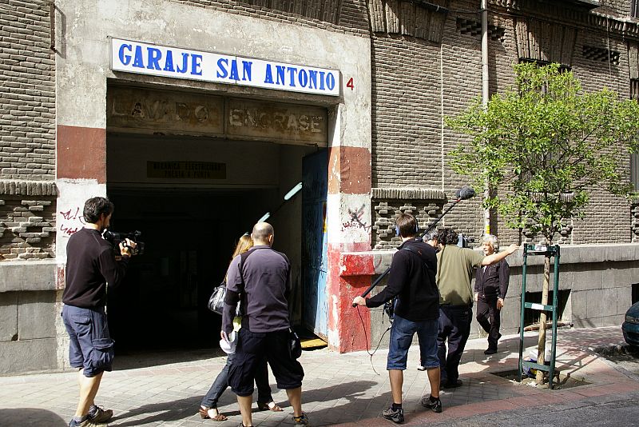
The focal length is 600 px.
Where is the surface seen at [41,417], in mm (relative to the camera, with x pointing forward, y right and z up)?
(5297, -2477, -1809)

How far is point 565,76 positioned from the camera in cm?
728

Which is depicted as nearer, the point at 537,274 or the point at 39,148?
the point at 39,148

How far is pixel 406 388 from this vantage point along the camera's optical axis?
6617 millimetres

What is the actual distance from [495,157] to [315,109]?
2937mm

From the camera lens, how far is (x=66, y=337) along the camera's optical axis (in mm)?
6871

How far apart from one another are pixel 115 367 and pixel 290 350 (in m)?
3.61

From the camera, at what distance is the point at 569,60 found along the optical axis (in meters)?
11.5

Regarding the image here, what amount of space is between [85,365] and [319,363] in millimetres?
3768

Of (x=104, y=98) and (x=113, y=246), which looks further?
(x=104, y=98)

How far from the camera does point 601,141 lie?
7281mm

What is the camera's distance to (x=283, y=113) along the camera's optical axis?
8742mm

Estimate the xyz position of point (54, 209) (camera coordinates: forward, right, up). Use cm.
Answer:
(689, -307, 5)

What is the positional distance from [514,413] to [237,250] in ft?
10.3

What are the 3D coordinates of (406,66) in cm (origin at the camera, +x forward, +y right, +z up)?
(952, 139, 235)

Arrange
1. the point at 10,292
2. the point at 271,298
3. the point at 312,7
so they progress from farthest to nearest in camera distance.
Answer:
the point at 312,7 > the point at 10,292 > the point at 271,298

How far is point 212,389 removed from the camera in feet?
17.7

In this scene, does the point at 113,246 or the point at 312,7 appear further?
the point at 312,7

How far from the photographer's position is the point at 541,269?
35.2ft

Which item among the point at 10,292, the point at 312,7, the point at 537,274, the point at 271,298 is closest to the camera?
the point at 271,298

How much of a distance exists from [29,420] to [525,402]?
15.6ft

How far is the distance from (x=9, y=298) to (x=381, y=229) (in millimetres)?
5140

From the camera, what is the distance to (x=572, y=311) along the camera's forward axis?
11.1 metres
